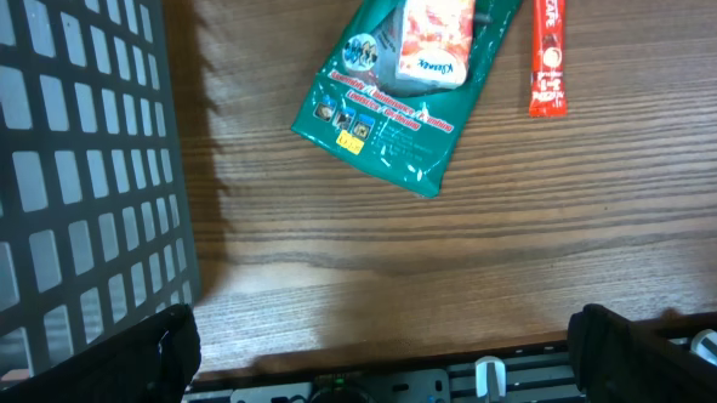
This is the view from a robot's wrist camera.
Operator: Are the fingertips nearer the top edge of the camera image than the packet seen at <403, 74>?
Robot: no
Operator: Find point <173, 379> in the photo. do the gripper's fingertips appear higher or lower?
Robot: higher
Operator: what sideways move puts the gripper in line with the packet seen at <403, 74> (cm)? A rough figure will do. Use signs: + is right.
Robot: +1
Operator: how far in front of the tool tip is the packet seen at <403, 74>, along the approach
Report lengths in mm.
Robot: 249
